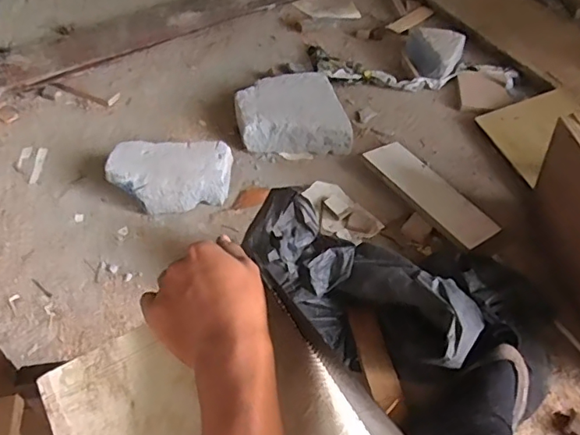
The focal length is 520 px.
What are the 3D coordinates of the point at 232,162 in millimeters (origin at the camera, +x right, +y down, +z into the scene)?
(-108, -104, 972)

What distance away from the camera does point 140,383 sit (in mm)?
379

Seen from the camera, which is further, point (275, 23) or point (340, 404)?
point (275, 23)

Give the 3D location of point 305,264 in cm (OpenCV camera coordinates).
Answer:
(2.2, 6.7, 73.2)

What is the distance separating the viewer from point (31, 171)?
947mm

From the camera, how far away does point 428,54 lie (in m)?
1.143

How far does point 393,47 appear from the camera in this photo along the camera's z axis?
123.5 cm

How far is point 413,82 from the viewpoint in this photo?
1.133 meters

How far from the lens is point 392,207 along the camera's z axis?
3.002 ft

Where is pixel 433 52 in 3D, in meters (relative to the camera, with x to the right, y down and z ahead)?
(0.313, -0.361, 1.134)

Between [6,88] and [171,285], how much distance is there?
0.872m

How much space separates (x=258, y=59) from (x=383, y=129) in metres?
0.343

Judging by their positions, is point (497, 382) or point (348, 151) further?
point (348, 151)

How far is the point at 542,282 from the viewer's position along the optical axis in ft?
2.792

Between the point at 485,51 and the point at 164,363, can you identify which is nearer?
the point at 164,363

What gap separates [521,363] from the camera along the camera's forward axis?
690 mm

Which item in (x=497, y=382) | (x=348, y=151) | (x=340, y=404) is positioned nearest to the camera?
(x=340, y=404)

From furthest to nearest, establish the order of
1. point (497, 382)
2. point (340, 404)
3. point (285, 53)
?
point (285, 53) > point (497, 382) > point (340, 404)

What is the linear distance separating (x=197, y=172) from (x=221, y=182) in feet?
0.147

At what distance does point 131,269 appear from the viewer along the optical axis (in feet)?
2.730

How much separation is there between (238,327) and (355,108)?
822 millimetres

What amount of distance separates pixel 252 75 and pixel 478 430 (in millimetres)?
834

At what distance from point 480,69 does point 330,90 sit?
0.391 m
